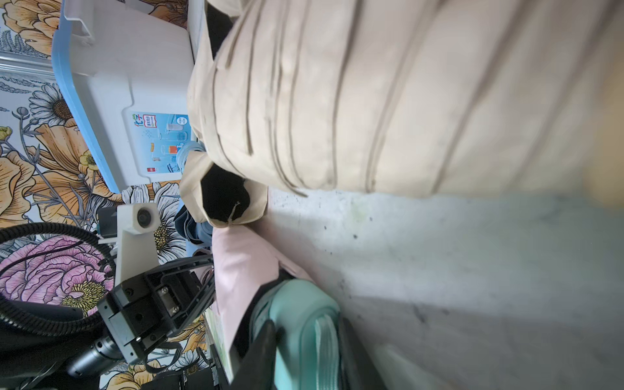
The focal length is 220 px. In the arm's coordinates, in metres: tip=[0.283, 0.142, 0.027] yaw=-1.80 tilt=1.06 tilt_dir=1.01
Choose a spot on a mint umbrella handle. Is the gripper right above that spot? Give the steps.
Mint umbrella handle: pixel (304, 314)
Spot straight below the gripper: (343, 313)
Error right in the picture ~ 0.005 m (as if seen from straight overhead; perspective puts the point's pixel left of the landing spot)
Error up in the picture ~ 0.013 m
Picture right, in the arm's axes = (cos(yaw), sin(yaw)) = (cos(-1.80), sin(-1.80)) = (-0.227, -0.974)
Picture up, in the arm's axes = (-sin(yaw), cos(yaw)) = (0.974, -0.227)
Move = error right * picture right + error up * picture up = 0.005 * (-0.227, -0.974) + 0.013 * (0.974, -0.227) = (0.012, -0.008) m
Goal = tip + move = (0.283, 0.142) + (0.012, -0.008) = (0.295, 0.134) m
Length of the move = sqrt(0.012**2 + (-0.008)**2) = 0.014 m
Lined up (within 0.02 m)? 0.014 < 0.02, so yes
